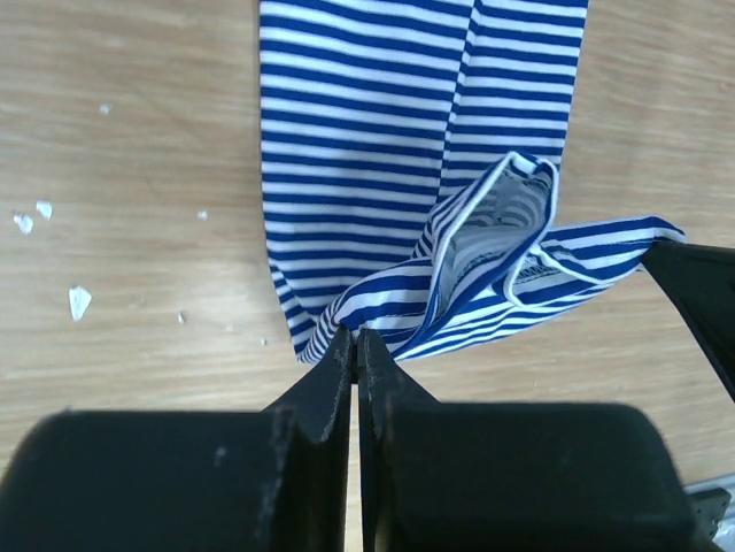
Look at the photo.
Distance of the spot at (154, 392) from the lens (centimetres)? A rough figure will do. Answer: about 24 cm
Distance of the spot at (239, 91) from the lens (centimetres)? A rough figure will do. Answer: about 21 cm
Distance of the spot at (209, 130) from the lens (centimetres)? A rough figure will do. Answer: about 21 cm
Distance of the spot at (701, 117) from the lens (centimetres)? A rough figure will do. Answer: about 31 cm
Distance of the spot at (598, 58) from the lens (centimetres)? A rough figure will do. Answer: about 26 cm
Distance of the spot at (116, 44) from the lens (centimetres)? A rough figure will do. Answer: about 19 cm
